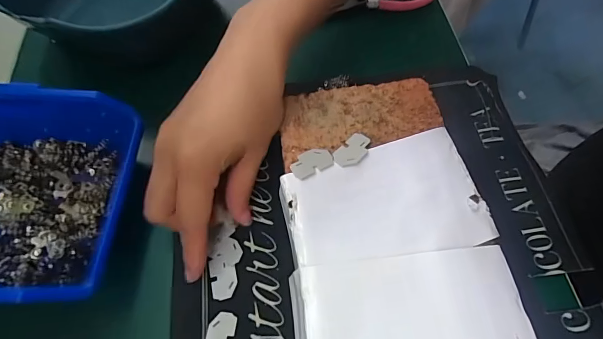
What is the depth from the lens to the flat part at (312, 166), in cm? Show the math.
Edges: (292, 172), (330, 153)
Actual size across the view ≈ 2.6 cm
Apparent size = √((330 − 292)² + (172 − 153)²) = 42 px
Focal length ≈ 360 px
Depth = focal length × actual size / apparent size = 360 × 2.6 / 42 = 22.3 cm
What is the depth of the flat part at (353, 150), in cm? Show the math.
Edges: (337, 165), (368, 137)
Actual size across the view ≈ 2.6 cm
Apparent size = √((368 − 337)² + (165 − 137)²) = 42 px
Depth = focal length × actual size / apparent size = 360 × 2.6 / 42 = 22.3 cm
